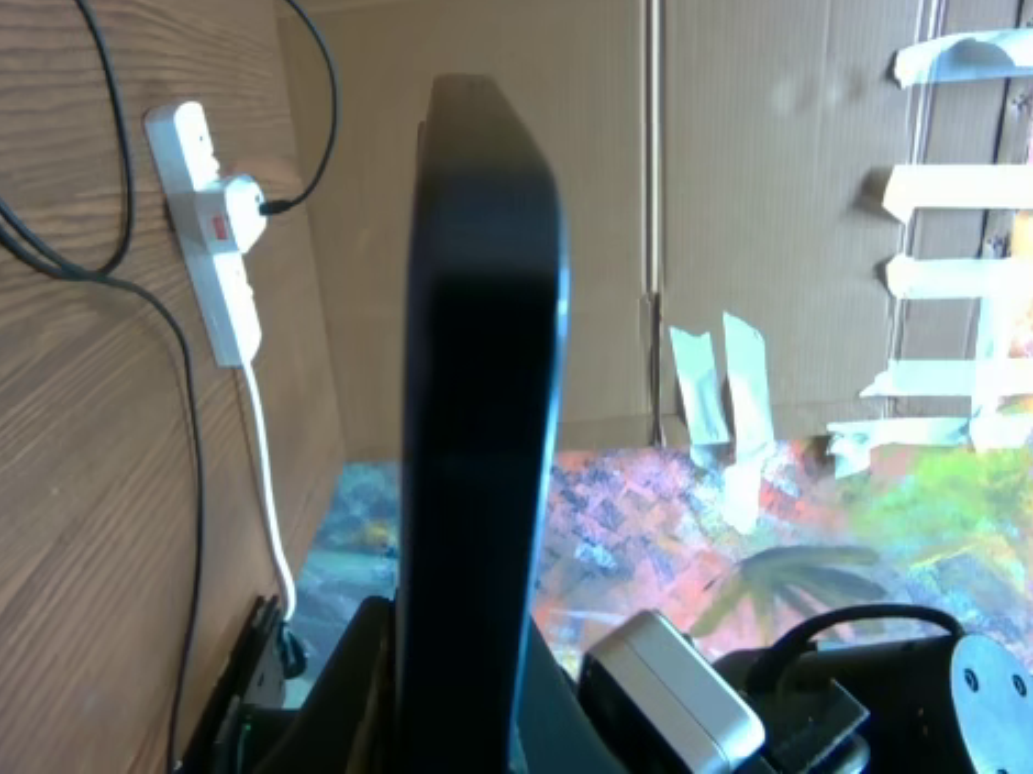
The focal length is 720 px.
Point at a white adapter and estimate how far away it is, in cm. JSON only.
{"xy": [216, 203], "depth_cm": 51.3}
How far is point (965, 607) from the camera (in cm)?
103.8
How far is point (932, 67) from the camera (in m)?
0.806
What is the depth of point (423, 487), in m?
0.055
